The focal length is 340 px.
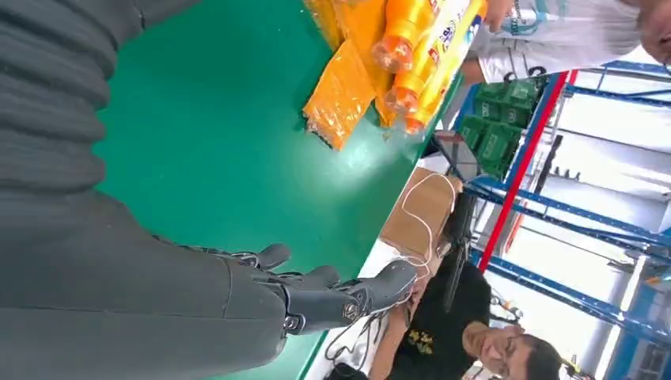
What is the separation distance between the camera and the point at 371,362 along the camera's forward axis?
1128 mm

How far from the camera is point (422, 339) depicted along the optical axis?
1247 millimetres

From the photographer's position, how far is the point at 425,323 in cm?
125.8

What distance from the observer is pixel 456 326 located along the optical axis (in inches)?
49.03

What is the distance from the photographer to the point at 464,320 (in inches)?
49.31

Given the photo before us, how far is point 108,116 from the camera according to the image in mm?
266

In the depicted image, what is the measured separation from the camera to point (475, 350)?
1.18 metres

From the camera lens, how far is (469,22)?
69.7 cm
